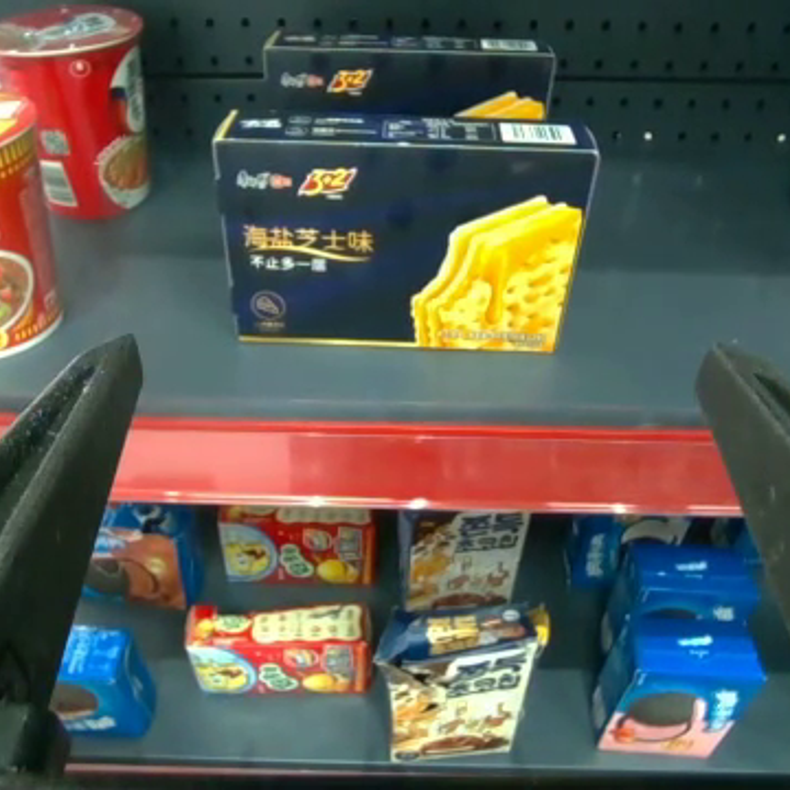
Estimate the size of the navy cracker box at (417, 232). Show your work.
Real size ≈ 15.2 cm
Opposite edges: (223, 224), (581, 239)
Size in pixels = √((581 - 223)² + (239 - 224)²) = 358 px
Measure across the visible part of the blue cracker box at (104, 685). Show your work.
Real size ≈ 8.7 cm
Opposite edges: (99, 733), (111, 630)
Size in pixels = √((111 - 99)² + (733 - 630)²) = 104 px
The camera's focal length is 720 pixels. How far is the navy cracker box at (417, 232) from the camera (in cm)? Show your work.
Depth = focal length × real size / size in pixels = 720 × 15.2 / 358 = 30.6 cm
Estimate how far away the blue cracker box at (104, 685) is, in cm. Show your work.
Depth = focal length × real size / size in pixels = 720 × 8.7 / 104 = 60.2 cm
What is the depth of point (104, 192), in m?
0.430
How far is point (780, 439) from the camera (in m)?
0.100
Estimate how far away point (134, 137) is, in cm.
42.8
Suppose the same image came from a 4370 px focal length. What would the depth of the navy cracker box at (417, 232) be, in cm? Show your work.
Depth = focal length × real size / size in pixels = 4370 × 15.2 / 358 = 185.5 cm
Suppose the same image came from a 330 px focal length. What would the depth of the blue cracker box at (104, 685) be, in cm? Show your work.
Depth = focal length × real size / size in pixels = 330 × 8.7 / 104 = 27.6 cm
